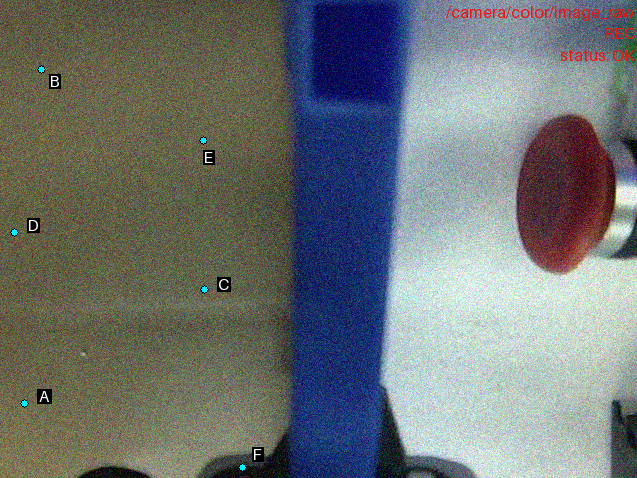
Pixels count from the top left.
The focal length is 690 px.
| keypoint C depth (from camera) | 27.6 centimeters |
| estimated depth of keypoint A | 29.2 centimeters |
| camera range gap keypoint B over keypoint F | 11.7 centimeters |
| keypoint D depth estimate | 26.1 centimeters |
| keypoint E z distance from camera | 25.2 centimeters |
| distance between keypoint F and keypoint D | 18.0 centimeters |
